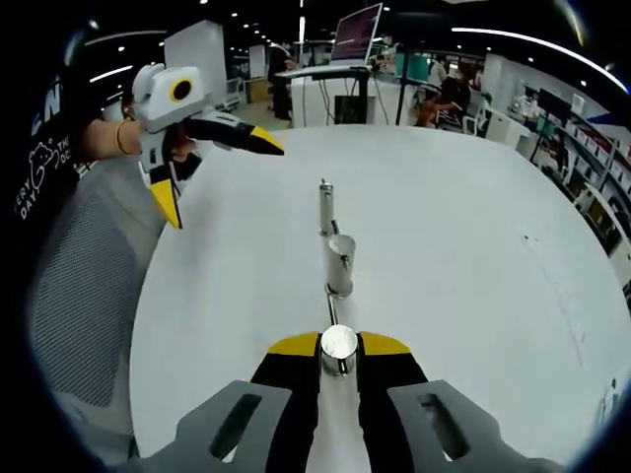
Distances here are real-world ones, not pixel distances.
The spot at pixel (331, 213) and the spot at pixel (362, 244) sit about 2.0 inches from each other.
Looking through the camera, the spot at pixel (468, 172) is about 14.5 inches away.
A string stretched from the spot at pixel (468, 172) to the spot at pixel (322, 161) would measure 12.5 inches.
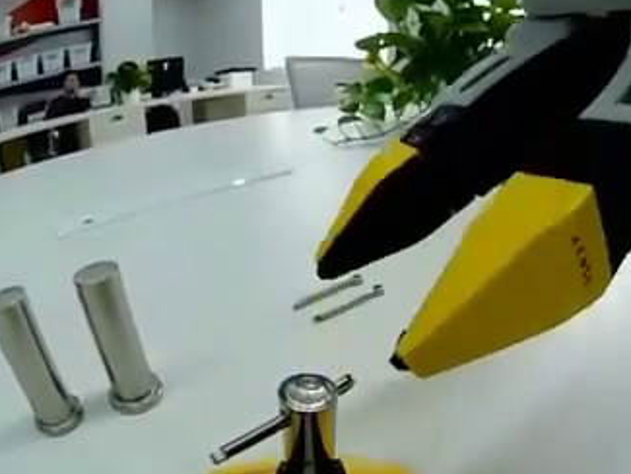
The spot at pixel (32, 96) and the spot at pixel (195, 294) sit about 208.3 inches from each other.
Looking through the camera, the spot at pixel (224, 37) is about 190.2 inches away.
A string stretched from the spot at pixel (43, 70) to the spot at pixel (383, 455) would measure 215.6 inches.
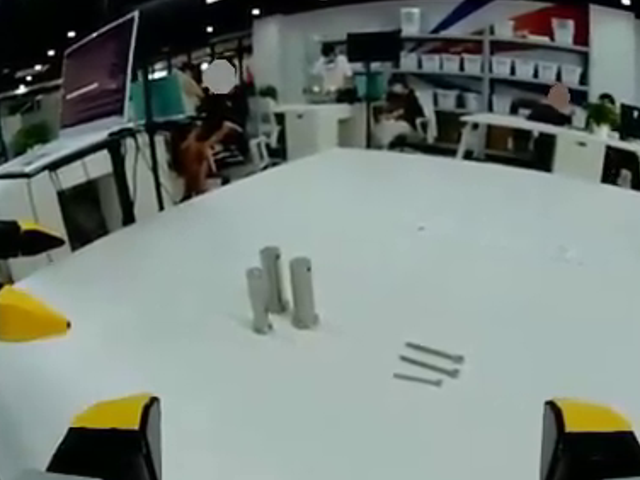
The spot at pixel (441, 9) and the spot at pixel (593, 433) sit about 239.7 inches from each other.
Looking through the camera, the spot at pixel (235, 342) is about 12.3 inches away.
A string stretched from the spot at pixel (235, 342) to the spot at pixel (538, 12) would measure 235.3 inches.
